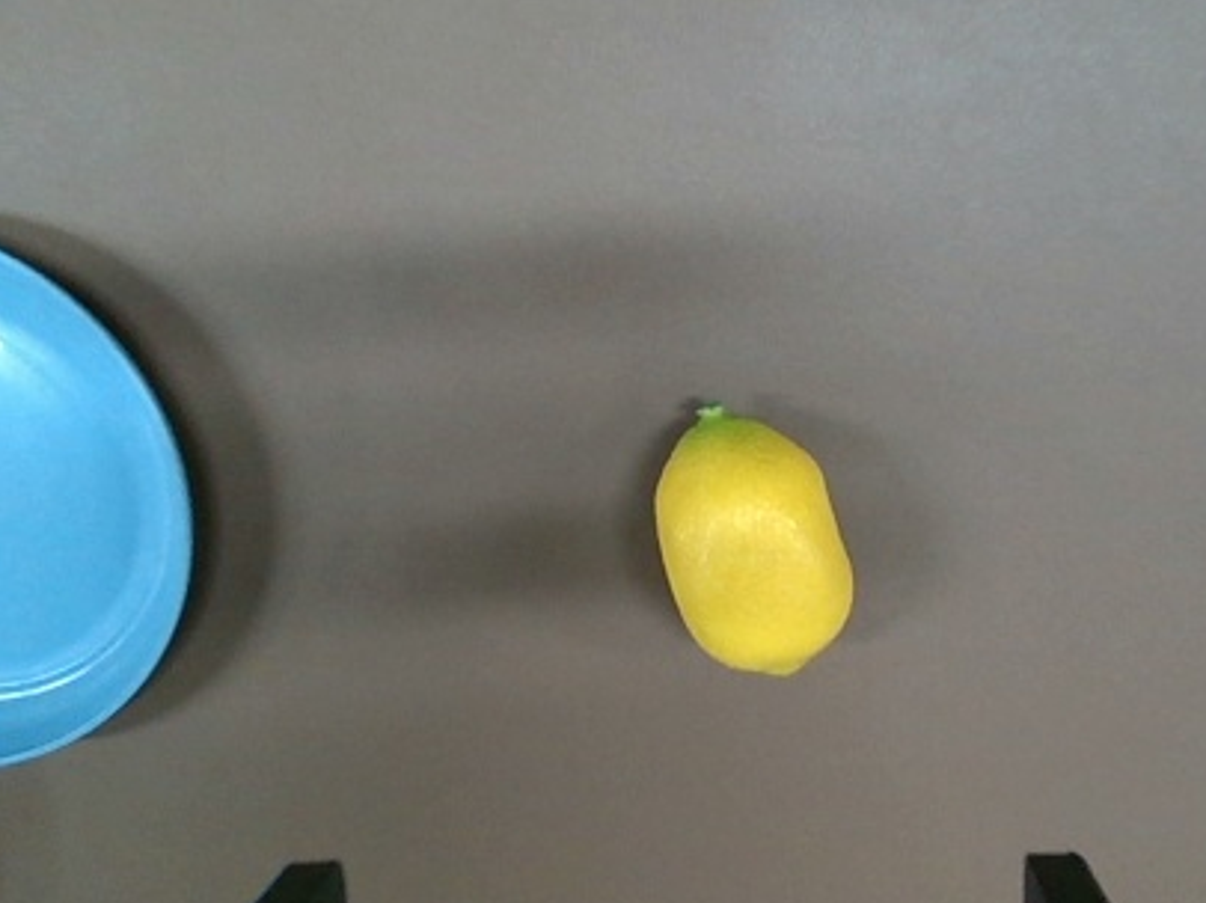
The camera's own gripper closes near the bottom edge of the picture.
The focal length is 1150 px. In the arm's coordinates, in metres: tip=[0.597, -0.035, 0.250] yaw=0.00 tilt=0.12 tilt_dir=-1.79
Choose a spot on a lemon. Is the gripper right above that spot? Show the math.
Lemon: pixel (753, 553)
Going straight down, the gripper lands at: (739, 498)
Gap right in the image ≈ 0.005 m
Gap up in the image ≈ -0.017 m
Image right, in the arm's axes = (cos(yaw), sin(yaw)) = (cos(0.00), sin(0.00)) = (1.000, 0.000)
Image up, in the arm's axes = (-sin(yaw), cos(yaw)) = (0.000, 1.000)
Move = gap right · image right + gap up · image up = 0.005 · (1.000, 0.000) + (-0.017) · (0.000, 1.000) = (0.005, -0.017) m
New position = tip + move = (0.597, -0.035) + (0.005, -0.017) = (0.602, -0.052) m
Distance to move = √(0.005² + (-0.017)²) = 0.018 m
Lined up (within 0.02 m)? 0.018 < 0.02, so yes
